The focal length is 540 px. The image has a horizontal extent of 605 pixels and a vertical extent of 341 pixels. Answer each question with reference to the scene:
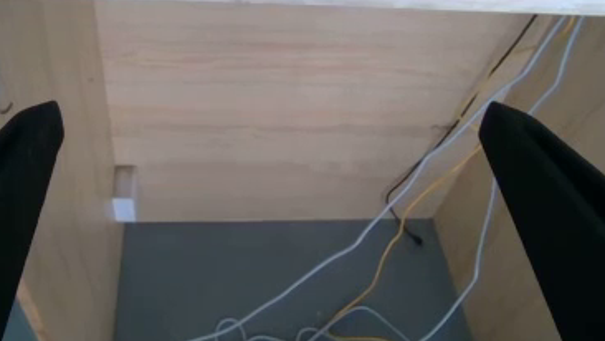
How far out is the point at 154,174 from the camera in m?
1.08

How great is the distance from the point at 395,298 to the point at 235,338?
0.35 meters

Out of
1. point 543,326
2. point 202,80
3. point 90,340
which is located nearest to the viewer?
point 90,340

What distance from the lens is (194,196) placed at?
115.5 cm

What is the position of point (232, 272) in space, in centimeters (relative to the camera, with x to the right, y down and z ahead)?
(-15.1, 21.6, 118.2)

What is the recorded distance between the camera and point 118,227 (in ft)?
3.57

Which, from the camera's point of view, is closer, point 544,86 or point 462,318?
point 544,86

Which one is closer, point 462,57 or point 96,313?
point 96,313

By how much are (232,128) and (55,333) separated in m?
0.51

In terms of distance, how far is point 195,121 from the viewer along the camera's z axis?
986 mm

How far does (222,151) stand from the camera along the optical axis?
106.1 cm

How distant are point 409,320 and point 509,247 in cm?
25.7

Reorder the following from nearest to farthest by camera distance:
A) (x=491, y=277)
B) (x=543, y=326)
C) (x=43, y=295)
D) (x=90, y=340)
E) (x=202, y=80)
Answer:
(x=43, y=295), (x=90, y=340), (x=202, y=80), (x=543, y=326), (x=491, y=277)

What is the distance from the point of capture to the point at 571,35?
89.3cm

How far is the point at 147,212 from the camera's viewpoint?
1179 mm

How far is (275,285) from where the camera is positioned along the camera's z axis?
1184 millimetres

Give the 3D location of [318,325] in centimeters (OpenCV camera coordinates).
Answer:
(2.8, 31.2, 115.3)

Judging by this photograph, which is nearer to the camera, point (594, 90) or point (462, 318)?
point (594, 90)

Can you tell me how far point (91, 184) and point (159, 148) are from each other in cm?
24.2

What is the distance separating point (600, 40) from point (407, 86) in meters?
0.29

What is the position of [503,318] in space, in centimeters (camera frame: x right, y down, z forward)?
(36.8, 27.5, 110.6)

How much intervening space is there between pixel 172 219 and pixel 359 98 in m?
0.49

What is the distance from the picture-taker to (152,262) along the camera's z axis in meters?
1.16
